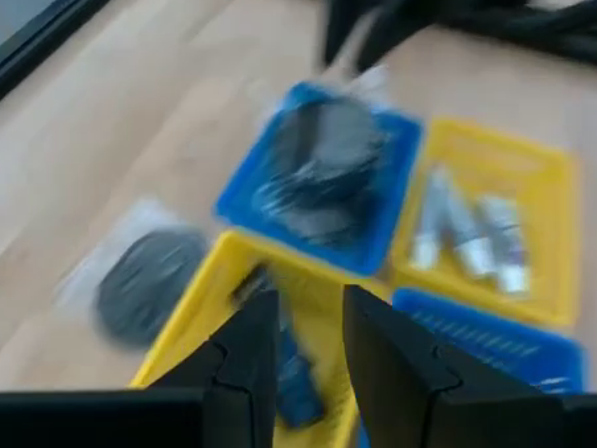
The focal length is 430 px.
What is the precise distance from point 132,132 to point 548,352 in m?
0.36

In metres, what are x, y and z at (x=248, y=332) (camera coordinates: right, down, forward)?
(-0.009, 0.020, 0.078)

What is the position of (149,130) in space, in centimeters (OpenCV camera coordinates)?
(-13.9, -8.8, 39.1)

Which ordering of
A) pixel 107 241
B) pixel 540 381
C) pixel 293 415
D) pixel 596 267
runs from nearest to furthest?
pixel 293 415, pixel 540 381, pixel 107 241, pixel 596 267

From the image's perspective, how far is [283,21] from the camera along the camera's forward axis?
50.7 cm

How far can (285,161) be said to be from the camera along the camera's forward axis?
300mm

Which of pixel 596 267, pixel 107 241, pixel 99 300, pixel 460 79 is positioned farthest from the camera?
pixel 460 79

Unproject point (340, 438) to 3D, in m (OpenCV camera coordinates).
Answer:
(0.021, 0.108, 0.216)

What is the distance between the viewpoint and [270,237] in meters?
0.28

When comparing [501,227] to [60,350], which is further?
[501,227]

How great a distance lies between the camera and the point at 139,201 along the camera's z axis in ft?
1.14

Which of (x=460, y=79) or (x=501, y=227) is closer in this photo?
(x=501, y=227)

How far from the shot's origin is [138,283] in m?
0.30

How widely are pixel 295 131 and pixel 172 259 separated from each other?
0.423 ft

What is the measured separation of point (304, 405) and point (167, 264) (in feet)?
0.46

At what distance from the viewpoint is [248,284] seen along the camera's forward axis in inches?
11.19

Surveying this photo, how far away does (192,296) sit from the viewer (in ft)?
0.82

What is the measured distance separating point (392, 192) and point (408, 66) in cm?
22.5

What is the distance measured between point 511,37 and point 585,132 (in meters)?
0.15

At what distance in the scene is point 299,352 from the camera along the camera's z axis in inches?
10.07

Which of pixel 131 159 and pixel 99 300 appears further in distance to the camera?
pixel 131 159

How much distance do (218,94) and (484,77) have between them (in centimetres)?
29.4

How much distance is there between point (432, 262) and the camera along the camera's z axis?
331 mm
